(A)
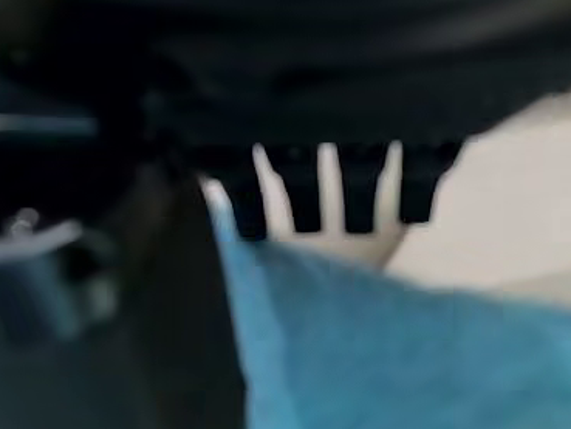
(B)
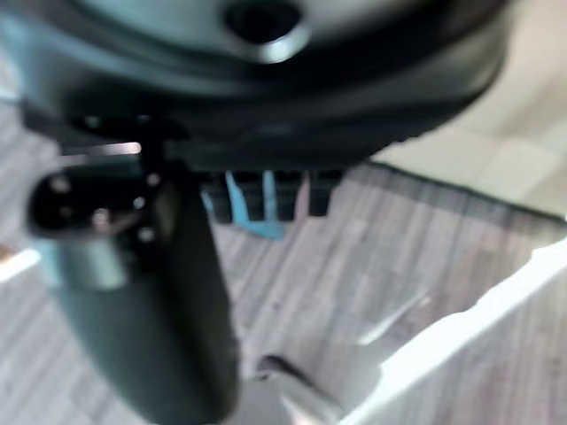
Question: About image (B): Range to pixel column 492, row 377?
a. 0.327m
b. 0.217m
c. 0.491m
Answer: c.

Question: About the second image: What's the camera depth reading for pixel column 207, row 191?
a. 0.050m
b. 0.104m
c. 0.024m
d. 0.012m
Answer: b.

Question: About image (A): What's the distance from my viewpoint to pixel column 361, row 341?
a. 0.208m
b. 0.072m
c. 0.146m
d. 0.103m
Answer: c.

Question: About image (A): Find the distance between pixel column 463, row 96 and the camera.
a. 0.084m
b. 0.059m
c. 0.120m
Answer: b.

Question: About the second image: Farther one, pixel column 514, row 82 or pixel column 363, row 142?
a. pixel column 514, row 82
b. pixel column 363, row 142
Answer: a.

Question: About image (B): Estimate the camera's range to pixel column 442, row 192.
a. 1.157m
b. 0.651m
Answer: b.

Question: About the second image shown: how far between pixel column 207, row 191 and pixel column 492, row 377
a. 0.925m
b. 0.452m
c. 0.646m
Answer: c.

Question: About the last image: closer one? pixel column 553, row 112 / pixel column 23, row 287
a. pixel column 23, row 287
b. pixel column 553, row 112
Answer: b.

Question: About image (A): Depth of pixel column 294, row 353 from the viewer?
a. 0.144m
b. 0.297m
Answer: a.

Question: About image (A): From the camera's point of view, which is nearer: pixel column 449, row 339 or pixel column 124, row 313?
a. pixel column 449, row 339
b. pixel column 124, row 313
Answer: b.

